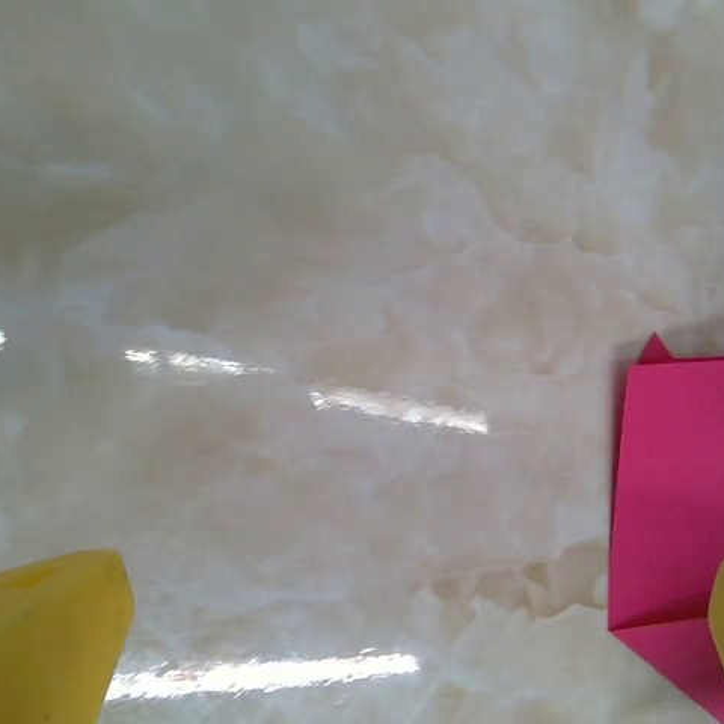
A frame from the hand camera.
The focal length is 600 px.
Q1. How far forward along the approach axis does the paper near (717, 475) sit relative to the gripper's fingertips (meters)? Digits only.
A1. 0.117

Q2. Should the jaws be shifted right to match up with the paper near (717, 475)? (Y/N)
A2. Y

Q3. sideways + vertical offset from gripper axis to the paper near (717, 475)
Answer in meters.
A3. 0.114 to the right / 0.065 down

